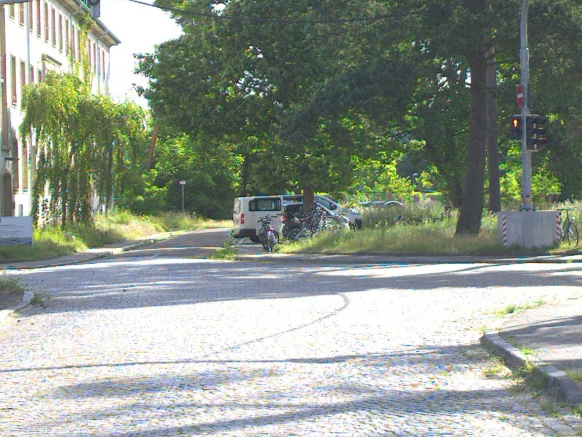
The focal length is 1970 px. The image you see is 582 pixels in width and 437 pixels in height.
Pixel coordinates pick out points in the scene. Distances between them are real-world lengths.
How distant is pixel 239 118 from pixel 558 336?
161 ft

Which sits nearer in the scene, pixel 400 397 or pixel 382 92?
pixel 400 397

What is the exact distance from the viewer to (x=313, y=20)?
66.7 meters

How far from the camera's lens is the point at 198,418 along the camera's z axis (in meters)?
13.6

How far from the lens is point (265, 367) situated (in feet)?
58.4

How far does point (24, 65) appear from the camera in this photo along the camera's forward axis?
78.6m

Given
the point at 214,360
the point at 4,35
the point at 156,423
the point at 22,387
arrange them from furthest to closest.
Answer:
the point at 4,35, the point at 214,360, the point at 22,387, the point at 156,423

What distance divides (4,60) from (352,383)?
5888 cm

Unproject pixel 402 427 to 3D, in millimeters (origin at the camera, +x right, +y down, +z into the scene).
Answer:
(735, 1367, 12998)

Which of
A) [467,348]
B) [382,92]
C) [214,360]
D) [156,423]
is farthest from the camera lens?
[382,92]

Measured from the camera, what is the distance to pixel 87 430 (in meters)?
13.0

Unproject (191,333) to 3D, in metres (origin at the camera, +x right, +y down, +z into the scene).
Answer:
(-1.14, 1.31, 22.58)

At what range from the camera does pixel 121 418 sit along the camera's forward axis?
13.8 meters

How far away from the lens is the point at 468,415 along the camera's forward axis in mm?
13736

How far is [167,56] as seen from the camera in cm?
6924

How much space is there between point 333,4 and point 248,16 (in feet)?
9.75

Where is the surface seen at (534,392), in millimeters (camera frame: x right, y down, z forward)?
(1944, 1378, 15727)

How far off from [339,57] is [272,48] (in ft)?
19.5

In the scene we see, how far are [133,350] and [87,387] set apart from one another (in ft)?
12.8

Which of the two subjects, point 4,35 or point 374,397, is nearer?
point 374,397

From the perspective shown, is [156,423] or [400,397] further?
[400,397]

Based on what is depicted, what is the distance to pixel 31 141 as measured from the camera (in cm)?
7999

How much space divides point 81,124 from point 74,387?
6388 cm
